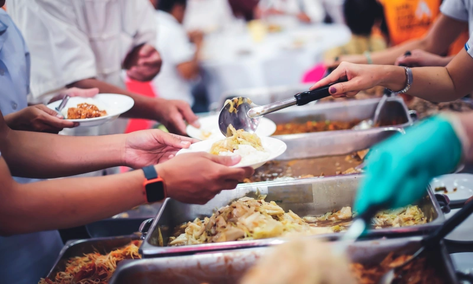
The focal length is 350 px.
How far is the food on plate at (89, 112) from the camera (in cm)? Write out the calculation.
Edges: (67, 113), (105, 110)
True span: about 22.9 cm
Span in the image = sqrt((105 - 67)^2 + (113 - 110)^2) = 38 px
Distance from the camera = focal length * true span / span in the image = 350 * 22.9 / 38 = 210.9 cm
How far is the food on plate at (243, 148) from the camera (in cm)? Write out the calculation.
Edges: (210, 151), (269, 154)
True span: about 29.2 cm
Span in the image = sqrt((269 - 210)^2 + (154 - 151)^2) = 59 px
Distance from the camera = focal length * true span / span in the image = 350 * 29.2 / 59 = 173.2 cm
